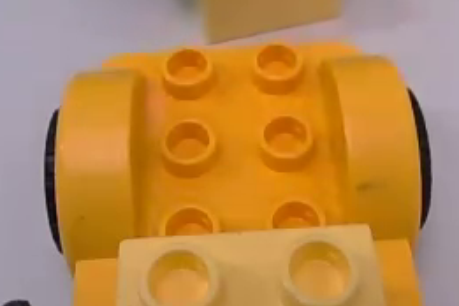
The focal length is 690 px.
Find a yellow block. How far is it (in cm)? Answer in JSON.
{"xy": [254, 138], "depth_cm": 11.8}
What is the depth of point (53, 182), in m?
0.110
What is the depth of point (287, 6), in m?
0.156
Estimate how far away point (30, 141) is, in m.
0.143
